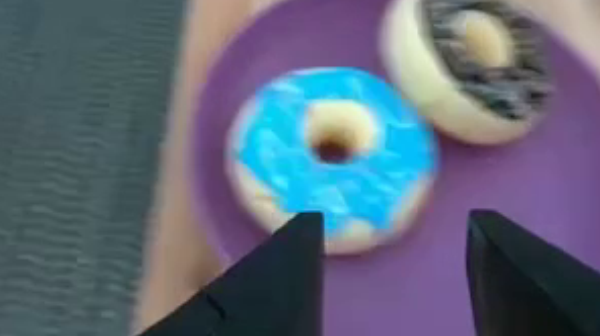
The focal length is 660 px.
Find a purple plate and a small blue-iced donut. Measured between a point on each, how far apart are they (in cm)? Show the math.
Purple plate: pixel (560, 181), depth ≈ 29.5 cm
Small blue-iced donut: pixel (329, 140), depth ≈ 27.4 cm
Difference in the image plane ≈ 10.5 cm
Depth difference = 29.5 − 27.4 = 2.1 cm
Total distance = √(difference in the image plane² + depth difference²) = √(10.5² + 2.1²) = 10.7 cm
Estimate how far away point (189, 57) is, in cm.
31.8
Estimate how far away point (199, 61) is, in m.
0.317
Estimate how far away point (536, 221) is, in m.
0.285
